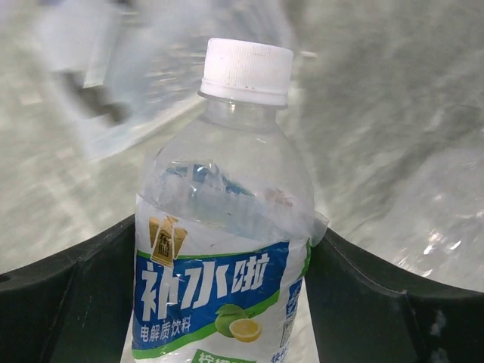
Quick one: lateral offset from the jaws to the small round cap at (248, 67) in cm?
1.0 cm to the right
How far does the hand have to reach forward to get level with the small round cap at (248, 67) in cm?
1.3 cm
The bottle at (452, 224), left of the hand or right of it?
1. right
2. left
1. right
